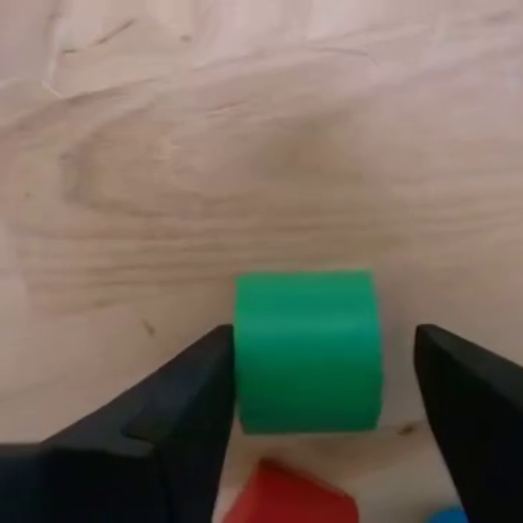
[request] from the fingertips, is the red block at (289, 500) under 0.02 m away
[reply] No.
[request] quick check: the green block at (243, 365) left or right of the tool tip
[reply] left
[request] Tell me the distance from the viewpoint to the green block at (243, 365). Give it in m. Number only.
[reply] 0.095
